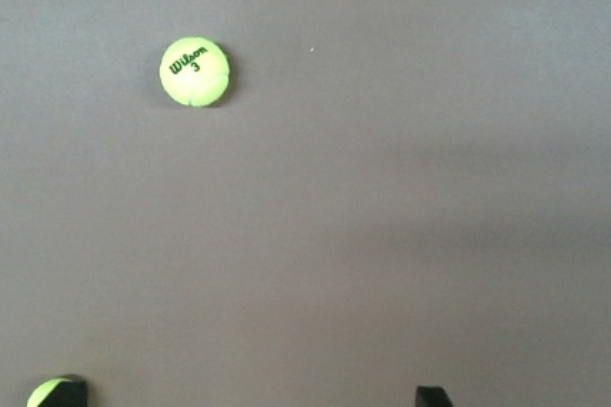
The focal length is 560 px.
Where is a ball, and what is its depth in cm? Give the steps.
Pixel: (194, 72)
Opposite edges: (159, 72), (230, 72)
Span in the image = 230 - 159 = 71 px
Real span ≈ 7.0 cm
Distance from the camera = focal length × real span / span in the image = 560 × 7.0 / 71 = 55.2 cm
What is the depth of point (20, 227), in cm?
63.0
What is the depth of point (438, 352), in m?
0.656
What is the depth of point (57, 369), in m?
0.666
